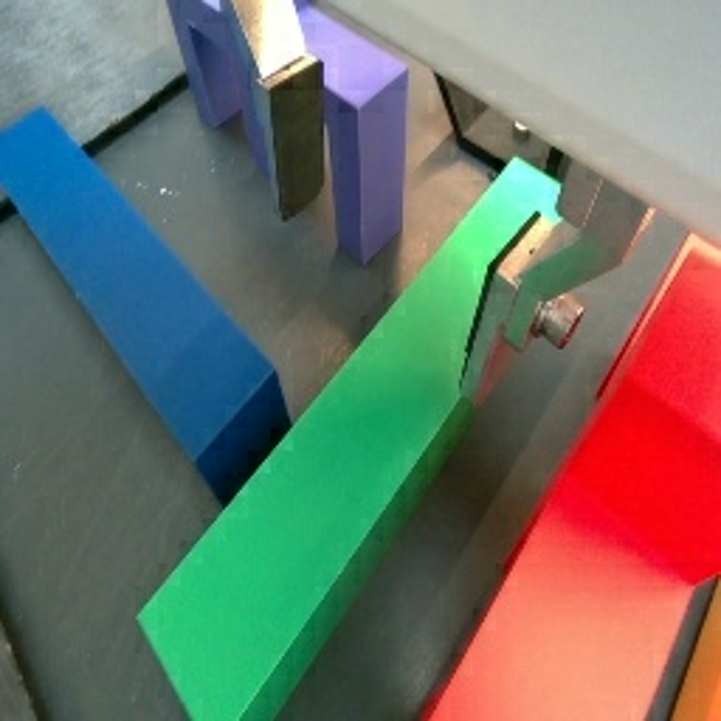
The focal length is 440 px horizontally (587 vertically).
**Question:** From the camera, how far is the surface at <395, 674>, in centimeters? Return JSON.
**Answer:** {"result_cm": 14.7}

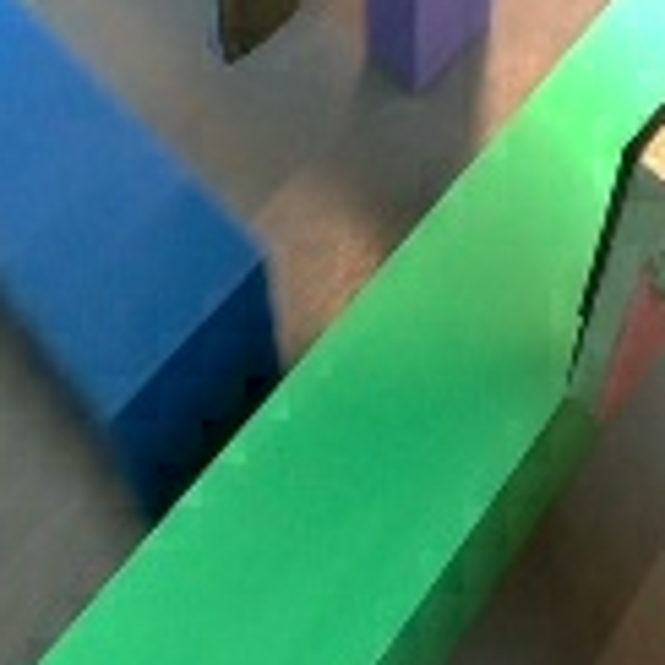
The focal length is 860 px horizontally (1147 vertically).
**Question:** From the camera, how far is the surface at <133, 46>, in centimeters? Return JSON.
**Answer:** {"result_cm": 24.1}

